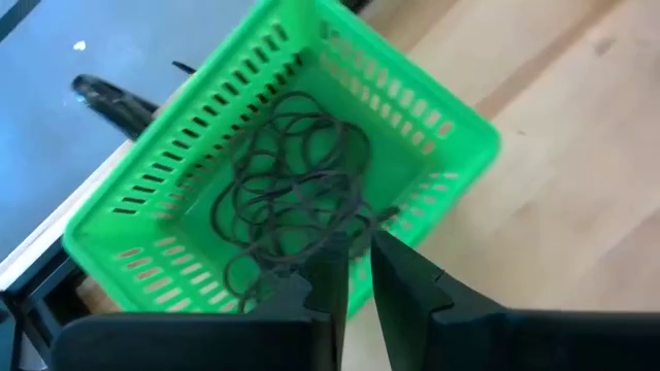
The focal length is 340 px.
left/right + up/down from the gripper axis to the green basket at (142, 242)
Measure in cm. 10.6 centimeters left / 2.8 centimeters down
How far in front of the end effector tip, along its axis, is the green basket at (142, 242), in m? 0.051 meters
